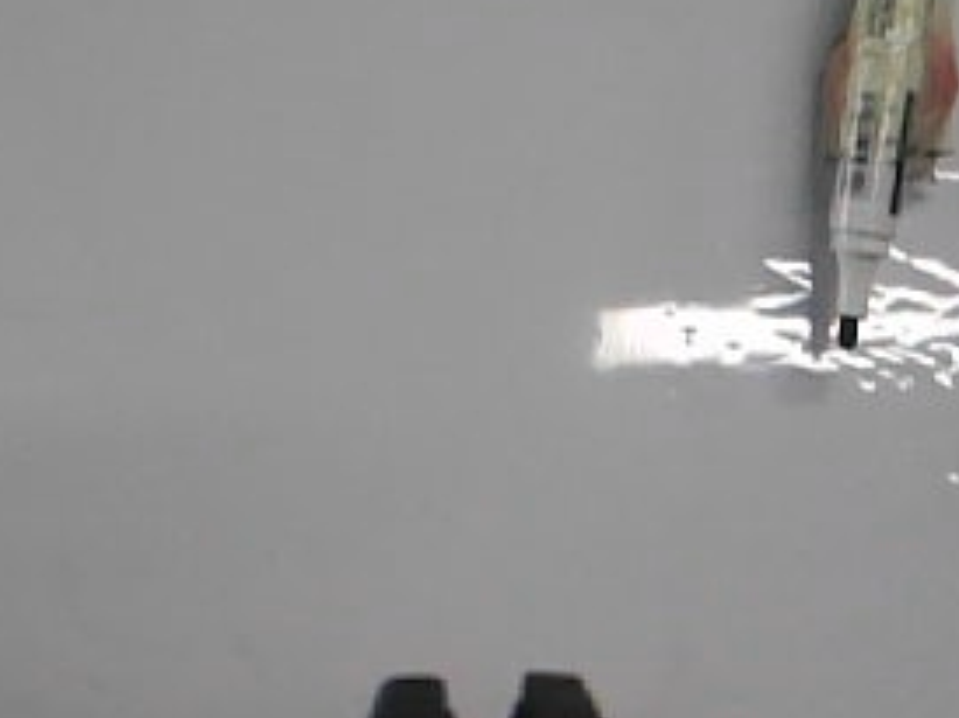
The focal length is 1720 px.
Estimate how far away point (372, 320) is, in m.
0.40
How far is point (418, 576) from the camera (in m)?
0.39
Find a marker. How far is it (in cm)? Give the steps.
Pixel: (880, 145)
Opposite edges: (847, 30), (950, 50)
Size in the image = sqrt((950 - 847)**2 + (50 - 30)**2) = 105 px
Actual size ~ 2.4 cm
Depth = focal length * actual size / size in the image = 1720 * 2.4 / 105 = 39.3 cm
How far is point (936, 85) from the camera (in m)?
0.38
